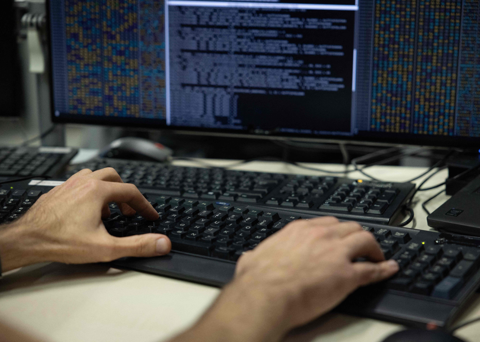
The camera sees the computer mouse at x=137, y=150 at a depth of 105.5 cm.
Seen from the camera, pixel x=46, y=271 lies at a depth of 69.8 cm.
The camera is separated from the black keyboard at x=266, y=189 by 85.4 cm.
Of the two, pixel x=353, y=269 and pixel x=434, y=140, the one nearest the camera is pixel x=353, y=269.
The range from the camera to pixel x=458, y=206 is 78.2 cm.
